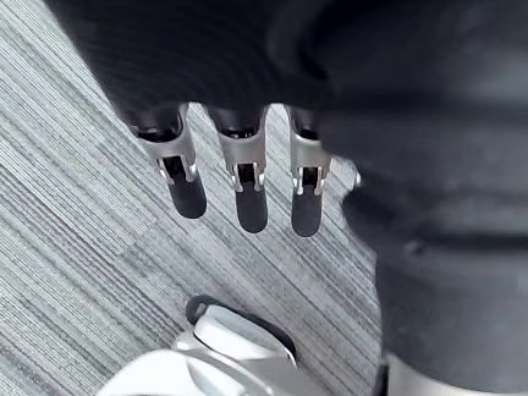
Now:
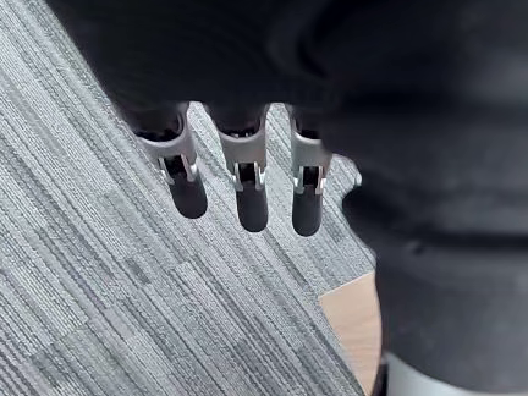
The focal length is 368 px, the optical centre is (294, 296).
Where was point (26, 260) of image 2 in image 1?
[97, 175]
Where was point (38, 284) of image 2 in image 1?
[111, 194]
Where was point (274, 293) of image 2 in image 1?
hidden
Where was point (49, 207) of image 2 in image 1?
[103, 123]
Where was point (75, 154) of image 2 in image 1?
hidden
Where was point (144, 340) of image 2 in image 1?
[206, 233]
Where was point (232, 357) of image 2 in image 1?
[284, 240]
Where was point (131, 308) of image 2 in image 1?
hidden
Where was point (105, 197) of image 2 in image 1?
hidden
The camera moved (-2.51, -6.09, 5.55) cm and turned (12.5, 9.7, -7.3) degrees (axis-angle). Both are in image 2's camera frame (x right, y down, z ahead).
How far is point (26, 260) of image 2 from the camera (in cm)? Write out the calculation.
In image 1: (97, 175)
Lens distortion: small
Corrected for the turn = (97, 175) rotated by (-12.5, -9.7, 7.3) degrees = (36, 222)
Disparity in y = 222 − 260 = -38 px
Pixels from centre = 222 − 296 = -74 px
Depth = (focal length × move down − pixels from centre × move ahead) ÷ disparity = (368 × (-6.09) − (-74) × 5.55) ÷ (-38) = (-2241.12 − (-410.7)) ÷ (-38) = -1830.42 ÷ (-38) = 48.2 cm
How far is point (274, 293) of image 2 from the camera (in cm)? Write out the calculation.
In image 1: hidden, so can't triangulate
Estimated depth ≈ 62.2 cm
